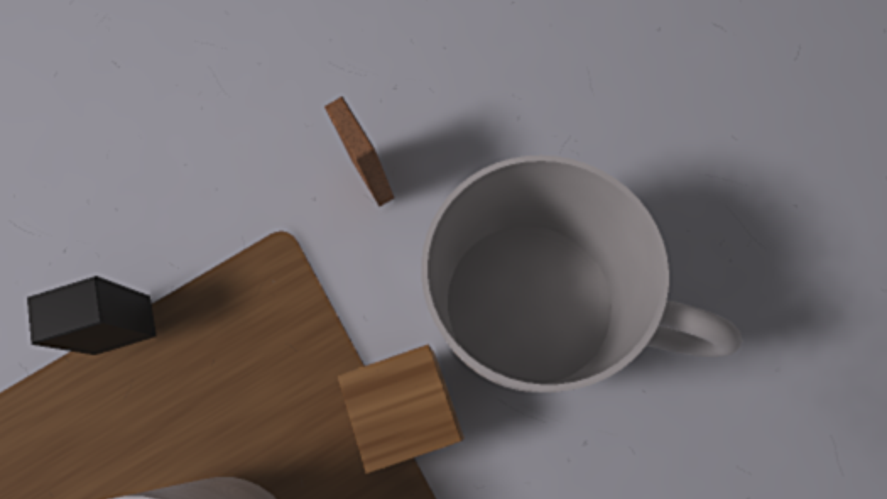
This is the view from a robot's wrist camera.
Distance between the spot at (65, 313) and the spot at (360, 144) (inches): 5.9
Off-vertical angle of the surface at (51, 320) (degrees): 90
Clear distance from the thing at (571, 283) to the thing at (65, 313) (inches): 5.6
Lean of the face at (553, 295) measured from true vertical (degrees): 90
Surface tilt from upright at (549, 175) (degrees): 2
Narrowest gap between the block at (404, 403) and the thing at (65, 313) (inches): 4.1
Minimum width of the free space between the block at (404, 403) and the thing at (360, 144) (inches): 3.1
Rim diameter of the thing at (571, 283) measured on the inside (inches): 3.2
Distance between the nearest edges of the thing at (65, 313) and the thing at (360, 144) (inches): 5.0
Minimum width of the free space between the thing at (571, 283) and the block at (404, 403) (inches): 0.3
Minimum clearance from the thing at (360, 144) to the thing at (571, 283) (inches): 1.7
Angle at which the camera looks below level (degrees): 75
